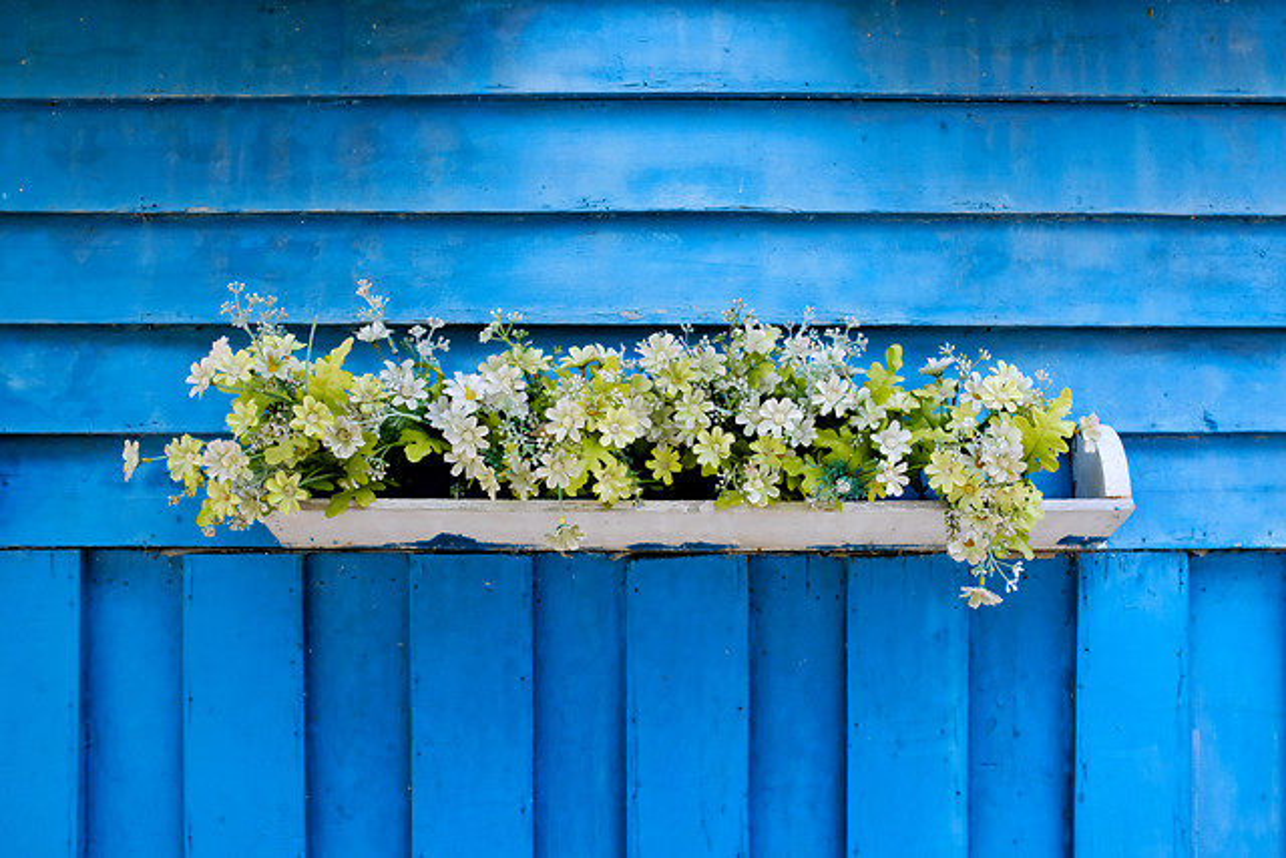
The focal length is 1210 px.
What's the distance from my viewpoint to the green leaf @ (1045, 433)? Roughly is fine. 1.2 metres.
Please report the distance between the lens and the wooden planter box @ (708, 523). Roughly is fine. 1.3 metres.
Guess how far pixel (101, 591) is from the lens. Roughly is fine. 1.4 metres.
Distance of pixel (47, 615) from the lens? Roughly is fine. 1.4 metres.
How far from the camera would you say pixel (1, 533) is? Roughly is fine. 1.4 metres.
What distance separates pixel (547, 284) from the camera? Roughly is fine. 1.4 metres.
